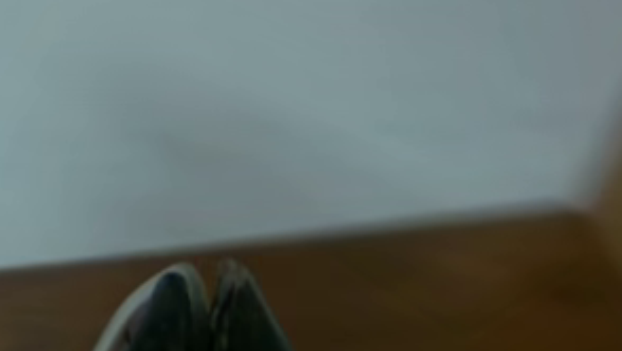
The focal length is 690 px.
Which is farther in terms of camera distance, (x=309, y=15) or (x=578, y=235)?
(x=578, y=235)

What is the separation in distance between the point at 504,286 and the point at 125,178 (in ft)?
1.176

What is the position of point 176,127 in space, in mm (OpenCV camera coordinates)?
(-103, -36, 515)

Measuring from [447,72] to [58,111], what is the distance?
30.5cm

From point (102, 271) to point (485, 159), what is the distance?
0.360 metres

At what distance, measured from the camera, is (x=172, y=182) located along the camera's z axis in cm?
55.6

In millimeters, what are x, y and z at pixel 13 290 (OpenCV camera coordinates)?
(-255, 101, 571)

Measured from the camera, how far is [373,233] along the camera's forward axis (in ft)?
2.264

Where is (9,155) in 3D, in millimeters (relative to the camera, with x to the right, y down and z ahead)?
(-222, -13, 480)

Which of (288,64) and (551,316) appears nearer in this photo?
(288,64)

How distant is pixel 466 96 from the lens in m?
0.594

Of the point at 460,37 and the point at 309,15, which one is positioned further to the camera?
the point at 460,37

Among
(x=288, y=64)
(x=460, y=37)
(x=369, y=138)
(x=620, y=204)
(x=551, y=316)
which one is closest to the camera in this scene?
(x=288, y=64)

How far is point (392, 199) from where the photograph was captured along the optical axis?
2.178 feet

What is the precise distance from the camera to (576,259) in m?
0.713

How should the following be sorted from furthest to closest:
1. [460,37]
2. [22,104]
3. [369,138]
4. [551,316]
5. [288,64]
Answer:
[551,316] → [369,138] → [460,37] → [288,64] → [22,104]

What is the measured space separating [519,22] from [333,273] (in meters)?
0.268

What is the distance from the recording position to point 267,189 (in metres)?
0.600

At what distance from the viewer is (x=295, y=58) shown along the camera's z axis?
19.92 inches

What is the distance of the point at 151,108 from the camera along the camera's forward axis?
49.3 centimetres

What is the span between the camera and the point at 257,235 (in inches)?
25.26

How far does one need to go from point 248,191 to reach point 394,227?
170 mm

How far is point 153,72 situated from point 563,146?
1.328 ft
